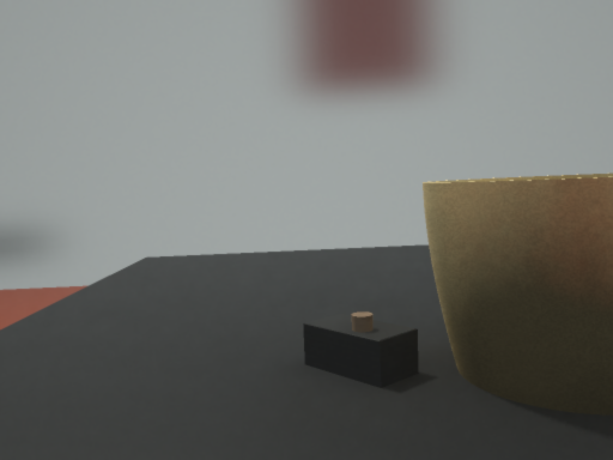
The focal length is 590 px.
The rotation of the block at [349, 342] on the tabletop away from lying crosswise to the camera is 48°.
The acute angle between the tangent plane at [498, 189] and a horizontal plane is 88°.
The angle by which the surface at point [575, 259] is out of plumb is 7°.
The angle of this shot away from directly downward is 85°.
